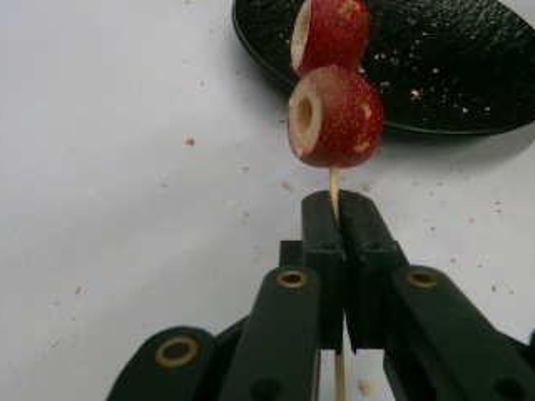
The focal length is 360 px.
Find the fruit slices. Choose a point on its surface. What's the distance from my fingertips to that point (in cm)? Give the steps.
Where the fingertips would meet: pixel (329, 221), depth ≈ 11.2 cm
Fruit slices: pixel (335, 117), depth ≈ 8.2 cm
Ahead = object depth − fingertip depth = 8.2 − 11.2 = -3.0 cm
Right of the fingertips ≈ -0.1 cm
Down from the fingertips ≈ -2.5 cm
Distance = √(ahead² + right² + down²) = √((-3.0)² + (-0.1)² + (-2.5)²) = 3.9 cm
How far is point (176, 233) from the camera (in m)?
0.149
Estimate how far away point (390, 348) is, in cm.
7.4
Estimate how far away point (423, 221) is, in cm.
16.8
